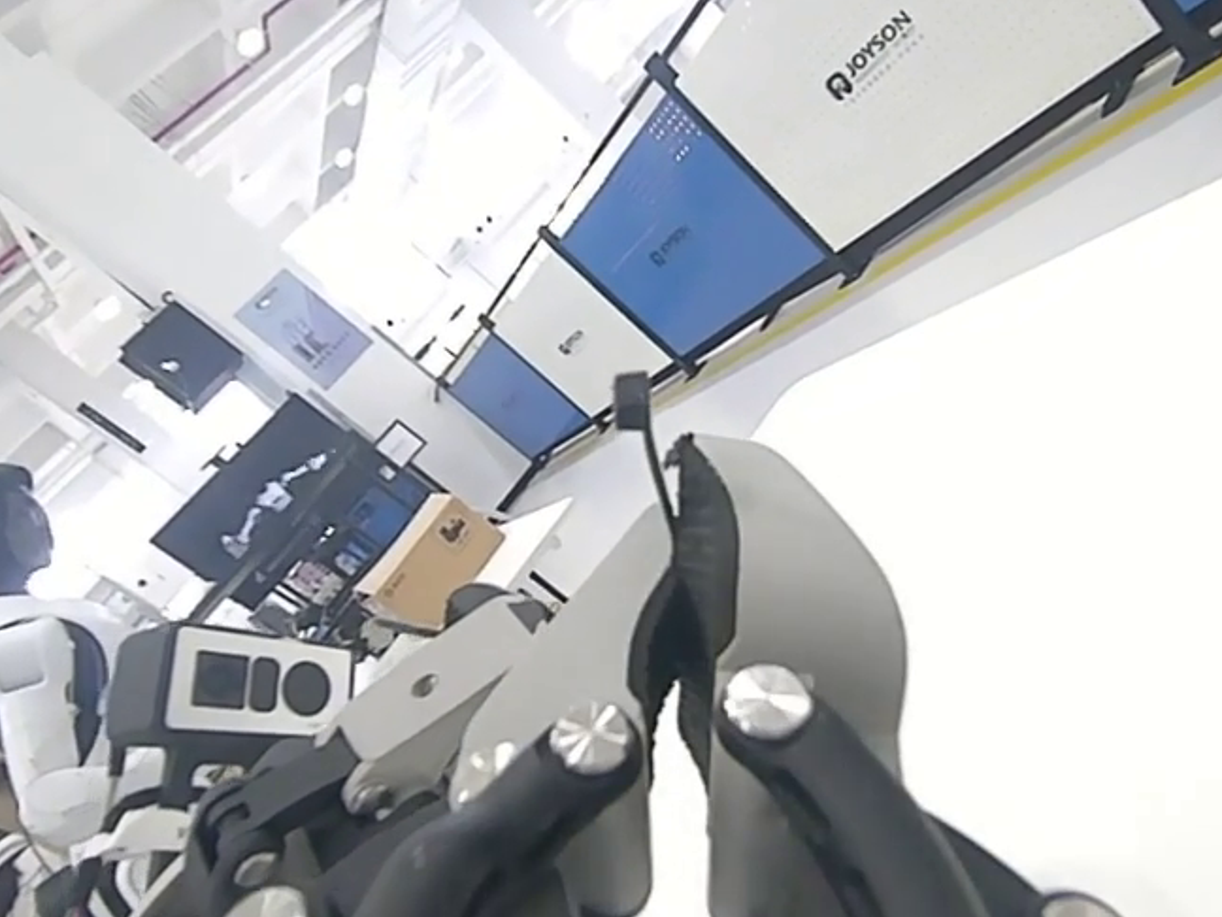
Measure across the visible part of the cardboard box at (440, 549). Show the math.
Physical span ~ 26.7 cm
Edges: (391, 617), (472, 506)
Apparent span = sqrt((472 - 391)**2 + (617 - 506)**2) = 137 px
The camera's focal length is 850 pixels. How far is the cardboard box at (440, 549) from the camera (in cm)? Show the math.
Depth = focal length * physical span / apparent span = 850 * 26.7 / 137 = 165.7 cm
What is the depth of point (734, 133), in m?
2.705
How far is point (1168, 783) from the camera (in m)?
0.247
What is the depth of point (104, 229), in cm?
323.0
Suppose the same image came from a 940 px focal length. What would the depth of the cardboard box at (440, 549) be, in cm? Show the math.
Depth = focal length * physical span / apparent span = 940 * 26.7 / 137 = 183.2 cm
